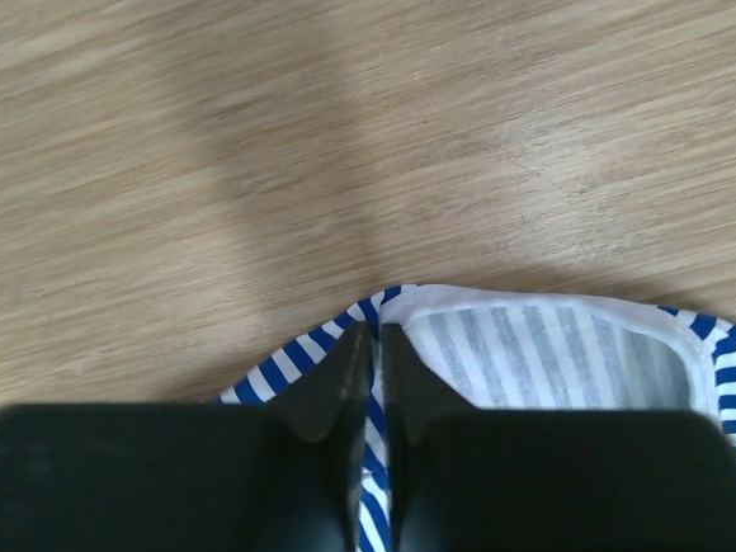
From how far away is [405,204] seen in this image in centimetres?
14.0

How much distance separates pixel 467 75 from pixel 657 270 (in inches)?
3.16

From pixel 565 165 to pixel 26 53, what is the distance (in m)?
0.14

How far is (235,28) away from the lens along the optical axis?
12.5 centimetres

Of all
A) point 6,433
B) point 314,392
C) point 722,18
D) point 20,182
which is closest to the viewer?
point 6,433

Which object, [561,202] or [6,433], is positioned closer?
[6,433]

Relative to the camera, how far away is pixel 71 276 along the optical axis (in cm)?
15.3

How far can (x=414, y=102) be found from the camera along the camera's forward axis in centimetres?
13.0

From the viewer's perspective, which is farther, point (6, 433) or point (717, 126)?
point (717, 126)

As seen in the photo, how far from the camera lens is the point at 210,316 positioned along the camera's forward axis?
156 mm

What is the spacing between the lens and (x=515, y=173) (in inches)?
5.33

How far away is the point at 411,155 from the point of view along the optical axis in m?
0.14

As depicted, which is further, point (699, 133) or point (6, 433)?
point (699, 133)

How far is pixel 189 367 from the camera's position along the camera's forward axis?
0.16 meters

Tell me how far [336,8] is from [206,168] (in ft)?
0.18

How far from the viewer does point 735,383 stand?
0.15 meters

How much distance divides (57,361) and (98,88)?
0.295 feet

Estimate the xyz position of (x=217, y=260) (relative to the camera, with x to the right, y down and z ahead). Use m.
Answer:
(-0.045, -0.005, 0.149)

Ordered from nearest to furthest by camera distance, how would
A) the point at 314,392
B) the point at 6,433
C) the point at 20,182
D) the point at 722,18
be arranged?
1. the point at 6,433
2. the point at 314,392
3. the point at 722,18
4. the point at 20,182

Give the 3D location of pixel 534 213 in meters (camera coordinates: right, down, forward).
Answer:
(0.047, -0.018, 0.139)

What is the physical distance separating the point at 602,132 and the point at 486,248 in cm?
4.3

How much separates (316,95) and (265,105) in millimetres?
14

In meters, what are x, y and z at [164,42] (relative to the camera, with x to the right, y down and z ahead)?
(-0.052, -0.060, 0.127)
